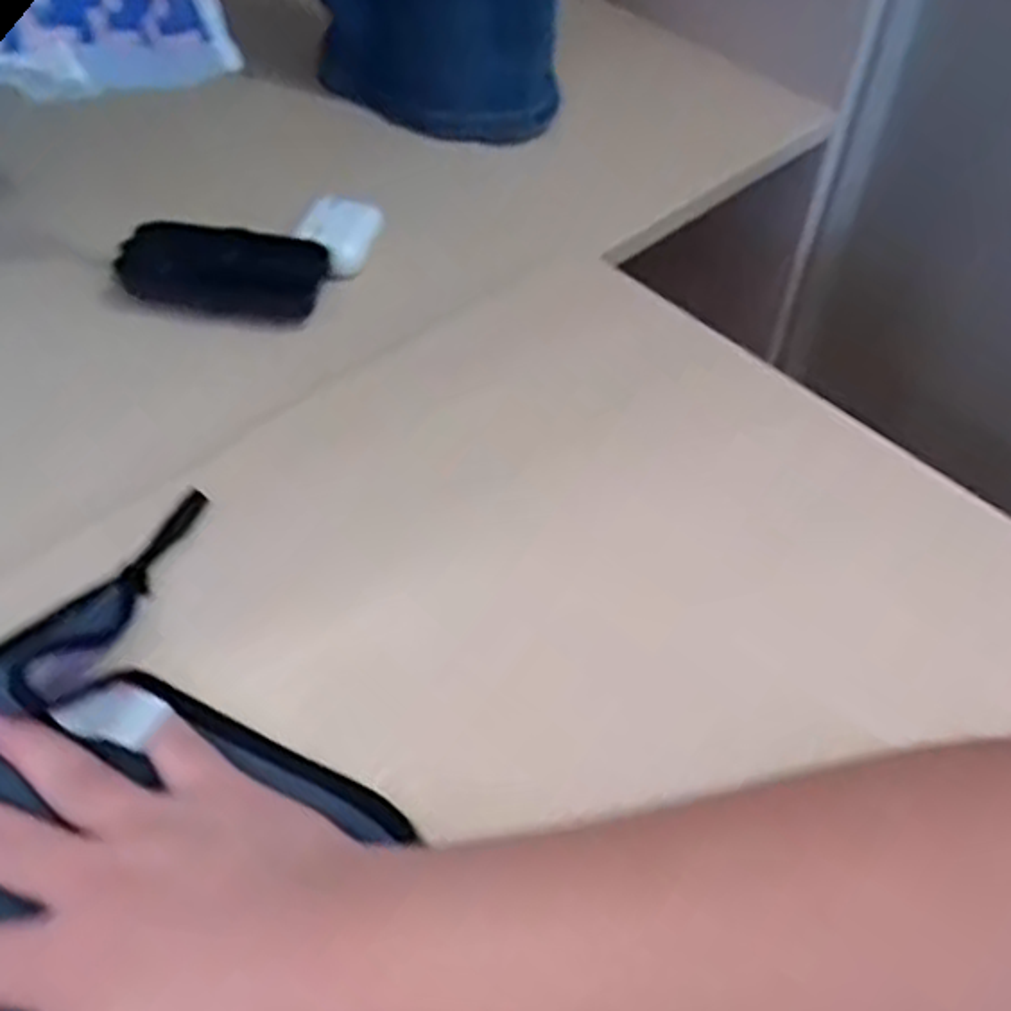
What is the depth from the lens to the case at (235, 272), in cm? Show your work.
Edge pixels: (115, 259), (323, 283)
Real span across the view: about 11.4 cm
Span in the image = sqrt((323 - 115)^2 + (283 - 259)^2) = 209 px
Focal length: about 1070 px
Depth = focal length * real span / span in the image = 1070 * 11.4 / 209 = 58.4 cm
